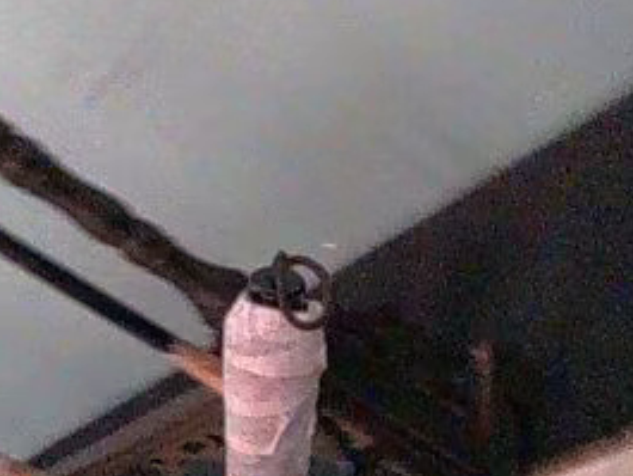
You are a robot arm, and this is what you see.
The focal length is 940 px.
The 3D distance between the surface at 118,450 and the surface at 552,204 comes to 20.2 centimeters.
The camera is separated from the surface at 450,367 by 33.7 centimeters.
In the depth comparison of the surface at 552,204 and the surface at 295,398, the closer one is the surface at 295,398.
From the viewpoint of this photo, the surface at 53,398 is 64.9 centimeters away.
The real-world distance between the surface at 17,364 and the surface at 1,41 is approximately 27.5 centimeters.
